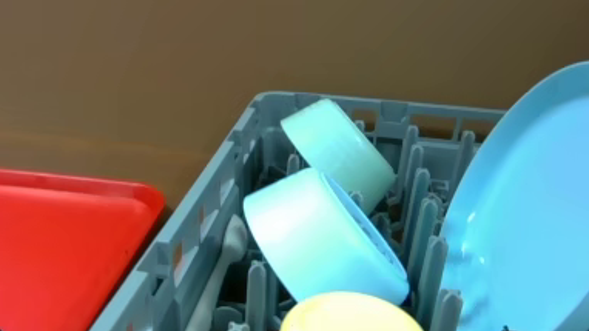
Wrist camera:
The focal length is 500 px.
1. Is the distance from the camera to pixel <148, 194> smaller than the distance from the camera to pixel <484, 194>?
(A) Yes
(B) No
(B)
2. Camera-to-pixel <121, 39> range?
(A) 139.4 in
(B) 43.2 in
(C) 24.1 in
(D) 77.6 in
(C)
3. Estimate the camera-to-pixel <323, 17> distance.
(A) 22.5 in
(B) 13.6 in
(A)
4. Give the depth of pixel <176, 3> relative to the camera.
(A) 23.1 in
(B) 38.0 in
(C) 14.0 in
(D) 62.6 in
(A)
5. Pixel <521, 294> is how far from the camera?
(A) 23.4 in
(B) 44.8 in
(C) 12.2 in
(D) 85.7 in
(C)
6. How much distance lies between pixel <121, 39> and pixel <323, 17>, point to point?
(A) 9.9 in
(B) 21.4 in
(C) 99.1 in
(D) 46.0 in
(A)
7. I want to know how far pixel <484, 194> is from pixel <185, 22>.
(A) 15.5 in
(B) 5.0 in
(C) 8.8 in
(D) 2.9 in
(A)
